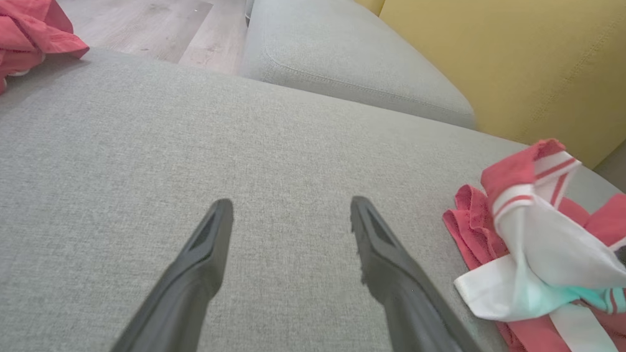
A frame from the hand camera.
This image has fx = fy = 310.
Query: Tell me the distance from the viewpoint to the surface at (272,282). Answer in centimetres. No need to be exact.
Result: 19 cm
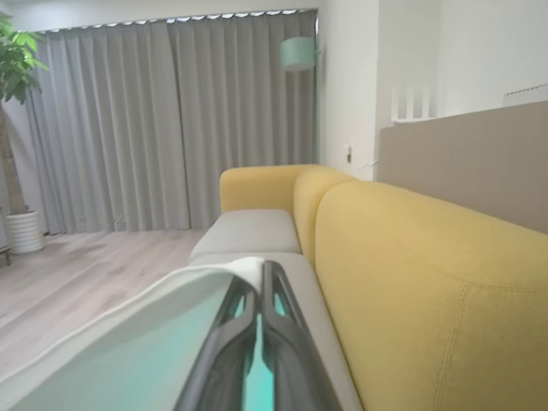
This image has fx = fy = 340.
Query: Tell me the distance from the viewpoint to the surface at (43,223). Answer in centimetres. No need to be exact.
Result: 365 cm
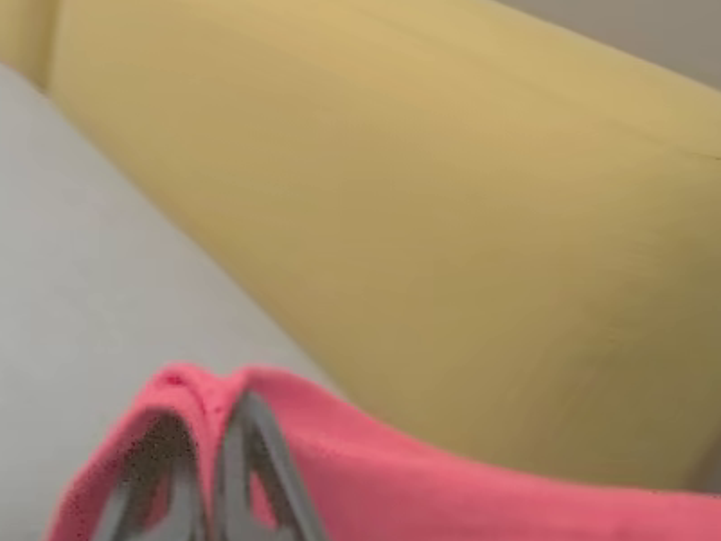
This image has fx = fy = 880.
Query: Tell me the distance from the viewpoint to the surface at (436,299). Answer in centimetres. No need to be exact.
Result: 84 cm
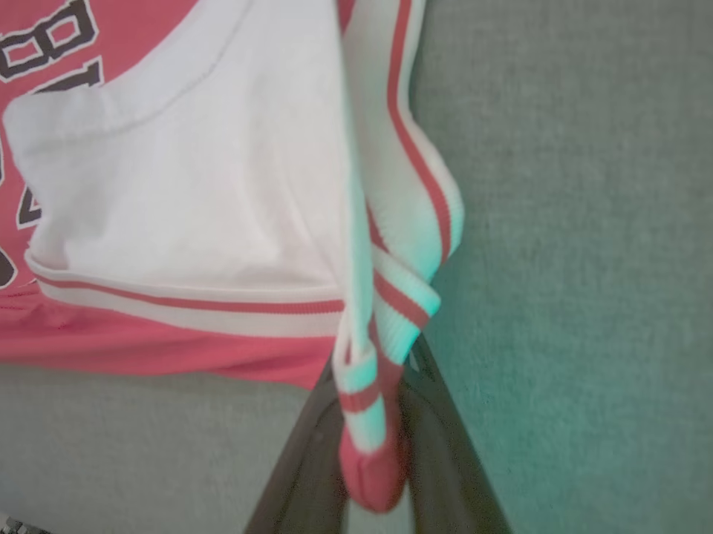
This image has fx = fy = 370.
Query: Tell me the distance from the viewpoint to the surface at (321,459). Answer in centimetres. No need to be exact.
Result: 6 cm
